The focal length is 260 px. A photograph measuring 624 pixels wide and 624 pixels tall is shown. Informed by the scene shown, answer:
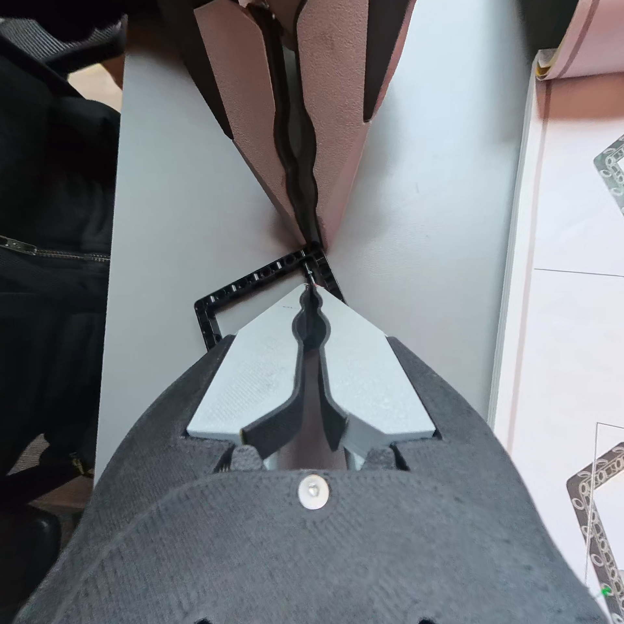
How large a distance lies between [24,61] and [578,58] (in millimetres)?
351

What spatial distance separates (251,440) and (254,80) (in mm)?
131

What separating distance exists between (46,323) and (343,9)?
282 millimetres

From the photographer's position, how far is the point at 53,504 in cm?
90.1

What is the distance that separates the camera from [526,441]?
0.383 feet

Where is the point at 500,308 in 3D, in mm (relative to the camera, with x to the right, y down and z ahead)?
(94, -2, 131)

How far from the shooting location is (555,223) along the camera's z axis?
0.409 ft

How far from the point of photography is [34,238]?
0.212m

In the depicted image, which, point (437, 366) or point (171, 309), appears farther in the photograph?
point (171, 309)

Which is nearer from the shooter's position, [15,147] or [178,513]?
[178,513]

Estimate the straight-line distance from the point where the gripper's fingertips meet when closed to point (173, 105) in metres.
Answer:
0.188

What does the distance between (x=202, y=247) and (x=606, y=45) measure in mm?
219

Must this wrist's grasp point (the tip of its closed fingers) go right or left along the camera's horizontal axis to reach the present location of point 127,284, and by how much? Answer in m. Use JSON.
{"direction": "left", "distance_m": 0.134}

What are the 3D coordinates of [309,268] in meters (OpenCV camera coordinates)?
(-0.001, -0.026, 0.155)

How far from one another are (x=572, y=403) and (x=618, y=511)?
0.043m

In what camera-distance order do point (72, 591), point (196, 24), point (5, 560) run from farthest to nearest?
1. point (5, 560)
2. point (196, 24)
3. point (72, 591)

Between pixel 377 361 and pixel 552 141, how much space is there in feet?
0.483

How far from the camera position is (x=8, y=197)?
0.644 feet

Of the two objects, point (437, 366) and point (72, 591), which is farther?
point (437, 366)

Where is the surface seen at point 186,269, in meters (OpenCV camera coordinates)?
(-0.086, -0.029, 0.180)

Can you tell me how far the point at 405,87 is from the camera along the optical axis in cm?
15.8

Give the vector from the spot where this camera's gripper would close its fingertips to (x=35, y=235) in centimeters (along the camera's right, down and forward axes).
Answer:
(-22.3, -4.8, 5.9)

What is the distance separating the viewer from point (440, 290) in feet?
0.452

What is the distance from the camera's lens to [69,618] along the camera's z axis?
0.036 meters

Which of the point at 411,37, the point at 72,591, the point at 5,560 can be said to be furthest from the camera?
the point at 5,560

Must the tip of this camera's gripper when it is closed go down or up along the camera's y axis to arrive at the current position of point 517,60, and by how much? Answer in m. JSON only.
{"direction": "up", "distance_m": 0.123}

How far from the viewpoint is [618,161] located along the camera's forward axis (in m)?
0.122
